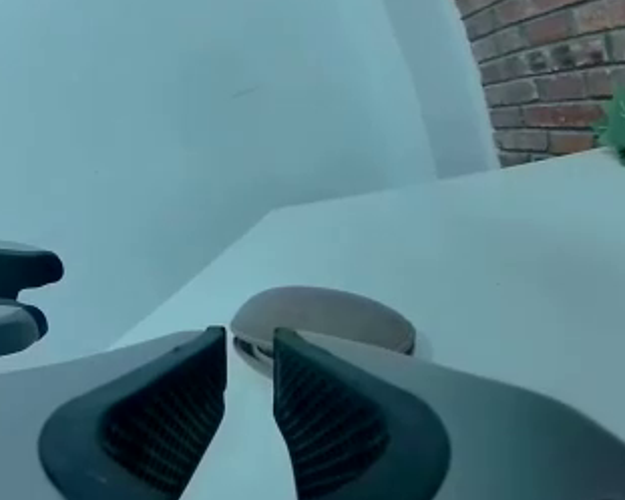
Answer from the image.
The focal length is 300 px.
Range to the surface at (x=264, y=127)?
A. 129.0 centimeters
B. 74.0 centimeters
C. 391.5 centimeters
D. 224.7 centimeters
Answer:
B. 74.0 centimeters
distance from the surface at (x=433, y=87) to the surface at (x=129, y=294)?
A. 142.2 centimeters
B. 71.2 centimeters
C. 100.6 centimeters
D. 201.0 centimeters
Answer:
C. 100.6 centimeters
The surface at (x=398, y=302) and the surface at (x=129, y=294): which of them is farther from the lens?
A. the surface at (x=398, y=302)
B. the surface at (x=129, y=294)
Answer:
B. the surface at (x=129, y=294)
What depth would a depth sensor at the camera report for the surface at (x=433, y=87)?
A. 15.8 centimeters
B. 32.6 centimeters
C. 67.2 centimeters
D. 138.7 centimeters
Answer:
C. 67.2 centimeters
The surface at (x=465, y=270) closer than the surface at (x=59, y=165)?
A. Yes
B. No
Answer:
A. Yes
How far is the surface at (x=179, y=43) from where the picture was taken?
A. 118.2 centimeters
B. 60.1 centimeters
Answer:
B. 60.1 centimeters
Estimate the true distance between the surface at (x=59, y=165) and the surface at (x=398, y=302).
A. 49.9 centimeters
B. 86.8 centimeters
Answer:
B. 86.8 centimeters
